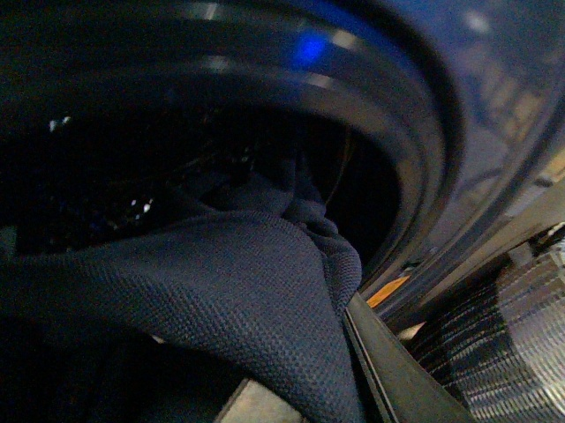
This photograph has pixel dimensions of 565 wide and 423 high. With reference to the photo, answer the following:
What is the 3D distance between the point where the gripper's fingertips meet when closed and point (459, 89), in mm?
124

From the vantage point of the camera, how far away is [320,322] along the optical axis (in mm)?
68

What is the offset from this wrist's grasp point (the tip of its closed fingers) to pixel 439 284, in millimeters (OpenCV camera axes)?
(154, 52, 264)

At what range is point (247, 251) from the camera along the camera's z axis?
0.245 feet

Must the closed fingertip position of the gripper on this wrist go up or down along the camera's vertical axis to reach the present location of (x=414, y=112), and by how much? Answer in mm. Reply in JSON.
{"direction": "up", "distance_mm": 67}

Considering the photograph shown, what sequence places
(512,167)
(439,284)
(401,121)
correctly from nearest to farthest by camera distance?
(401,121) → (512,167) → (439,284)

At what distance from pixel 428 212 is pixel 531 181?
74 mm

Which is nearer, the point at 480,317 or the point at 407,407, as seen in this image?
the point at 407,407

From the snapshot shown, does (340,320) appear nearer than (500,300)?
Yes

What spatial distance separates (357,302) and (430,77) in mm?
121

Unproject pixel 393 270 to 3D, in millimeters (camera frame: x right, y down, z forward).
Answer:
(92, 45, 293)

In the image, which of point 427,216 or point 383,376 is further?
point 427,216

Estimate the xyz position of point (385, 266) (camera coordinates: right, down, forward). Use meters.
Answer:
(0.084, 0.041, 0.286)

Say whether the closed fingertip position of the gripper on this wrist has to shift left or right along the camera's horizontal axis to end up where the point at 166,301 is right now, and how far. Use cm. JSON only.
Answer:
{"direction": "left", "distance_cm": 3.0}

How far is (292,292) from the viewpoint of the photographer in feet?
0.230

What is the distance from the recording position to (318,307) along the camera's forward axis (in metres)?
0.072

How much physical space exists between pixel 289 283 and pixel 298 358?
0.015 meters

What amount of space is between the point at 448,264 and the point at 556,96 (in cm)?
17.7

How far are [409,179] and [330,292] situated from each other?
13.8 centimetres

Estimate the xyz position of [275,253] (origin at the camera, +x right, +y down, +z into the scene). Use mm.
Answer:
(-1, 8, 77)

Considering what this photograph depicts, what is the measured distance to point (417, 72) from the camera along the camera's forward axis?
14.8 cm

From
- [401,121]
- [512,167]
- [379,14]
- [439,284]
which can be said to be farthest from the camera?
[439,284]

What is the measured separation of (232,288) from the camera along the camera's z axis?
2.50 inches

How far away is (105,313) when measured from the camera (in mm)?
62

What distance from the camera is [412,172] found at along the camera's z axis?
0.634 feet

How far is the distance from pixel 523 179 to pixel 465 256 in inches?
3.94

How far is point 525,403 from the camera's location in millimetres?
378
